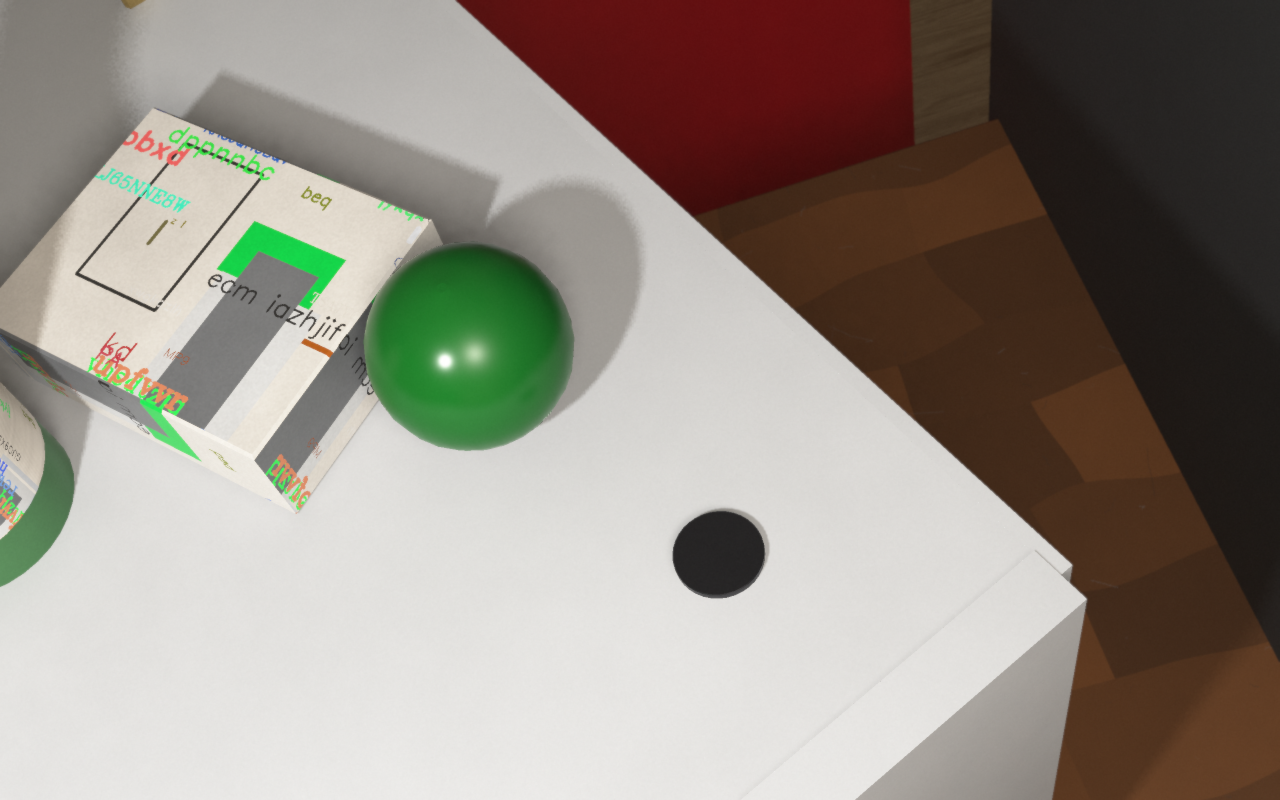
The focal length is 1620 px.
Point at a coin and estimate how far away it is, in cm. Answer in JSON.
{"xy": [718, 554], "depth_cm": 34.9}
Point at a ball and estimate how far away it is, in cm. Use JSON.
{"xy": [469, 346], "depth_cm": 33.8}
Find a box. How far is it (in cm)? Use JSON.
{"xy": [213, 303], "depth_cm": 37.3}
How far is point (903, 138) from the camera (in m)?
1.09
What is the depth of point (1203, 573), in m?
0.66
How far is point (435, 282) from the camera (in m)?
0.34
